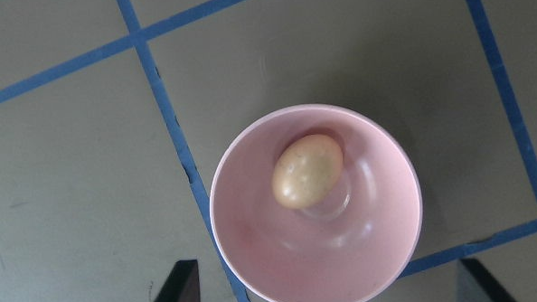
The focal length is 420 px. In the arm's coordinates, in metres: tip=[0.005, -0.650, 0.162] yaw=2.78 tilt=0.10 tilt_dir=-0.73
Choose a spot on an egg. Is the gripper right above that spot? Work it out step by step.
Egg: at (307, 170)
Spot straight below the gripper: (326, 189)
Offset right in the image ~ -0.013 m
Offset up in the image ~ 0.013 m
Image right, in the arm's axes = (cos(yaw), sin(yaw)) = (cos(2.78), sin(2.78)) = (-0.935, 0.354)
Image up, in the arm's axes = (-sin(yaw), cos(yaw)) = (-0.354, -0.935)
Move = offset right * image right + offset up * image up = -0.013 * (-0.935, 0.354) + 0.013 * (-0.354, -0.935) = (0.008, -0.017) m
Target = tip + move = (0.005, -0.650) + (0.008, -0.017) = (0.013, -0.667) m
Length of the move = sqrt(0.008**2 + (-0.017)**2) = 0.019 m
Lined up (within 0.02 m)? 0.019 < 0.02, so yes
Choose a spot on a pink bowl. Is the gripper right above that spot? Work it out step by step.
Pink bowl: at (353, 271)
Spot straight below the gripper: (326, 189)
Offset right in the image ~ 0.018 m
Offset up in the image ~ -0.056 m
Image right, in the arm's axes = (cos(yaw), sin(yaw)) = (cos(2.78), sin(2.78)) = (-0.935, 0.354)
Image up, in the arm's axes = (-sin(yaw), cos(yaw)) = (-0.354, -0.935)
Move = offset right * image right + offset up * image up = 0.018 * (-0.935, 0.354) + (-0.056) * (-0.354, -0.935) = (0.003, 0.059) m
Target = tip + move = (0.005, -0.650) + (0.003, 0.059) = (0.008, -0.591) m
Length of the move = sqrt(0.003**2 + 0.059**2) = 0.059 m
Lined up (within 0.02 m)? 0.059 >= 0.02, so no
